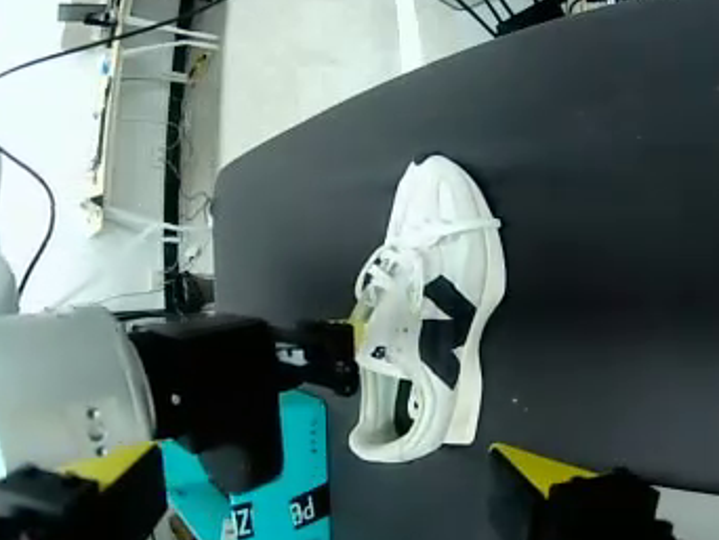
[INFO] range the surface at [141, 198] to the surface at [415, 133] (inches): 127.9
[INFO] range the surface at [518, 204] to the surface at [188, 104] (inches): 135.2
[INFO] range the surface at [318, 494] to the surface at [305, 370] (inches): 17.0
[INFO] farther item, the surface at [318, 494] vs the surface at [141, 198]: surface at [141, 198]
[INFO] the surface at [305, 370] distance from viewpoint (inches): 9.8
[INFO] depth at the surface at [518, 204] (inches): 15.1
